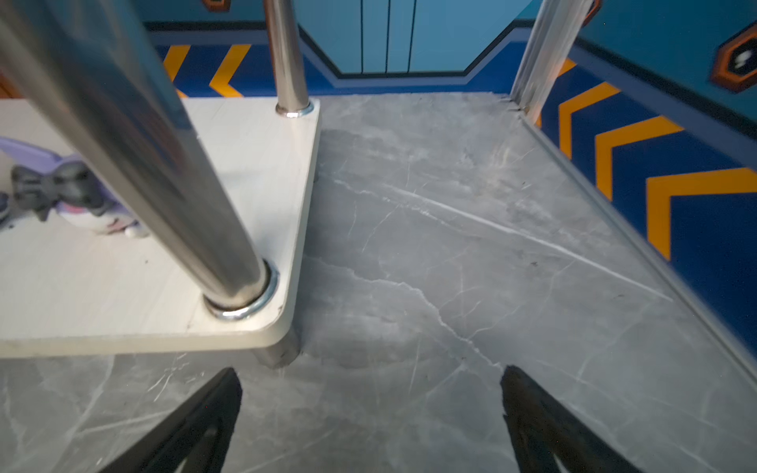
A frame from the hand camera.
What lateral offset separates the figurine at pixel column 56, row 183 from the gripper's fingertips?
4.6 in to the left
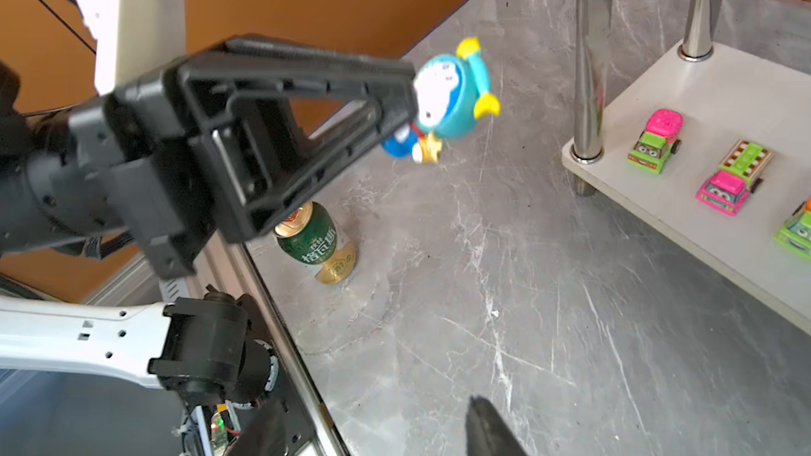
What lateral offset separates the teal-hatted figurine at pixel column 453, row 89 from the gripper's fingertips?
1.0 in to the right
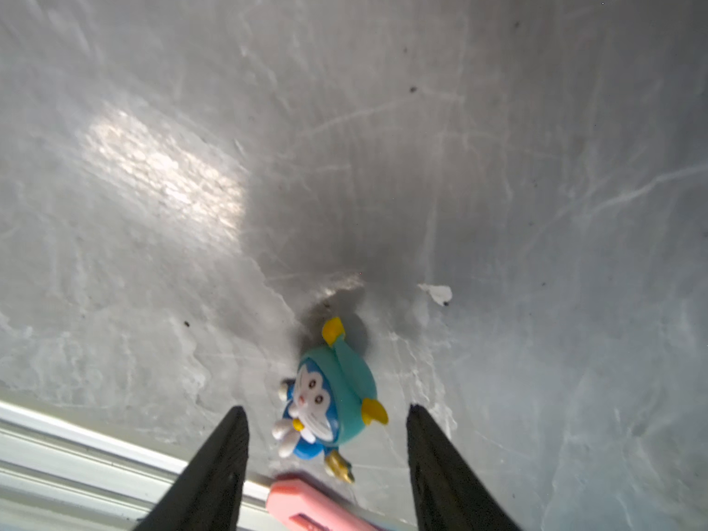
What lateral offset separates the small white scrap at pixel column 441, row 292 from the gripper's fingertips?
1.5 in to the right
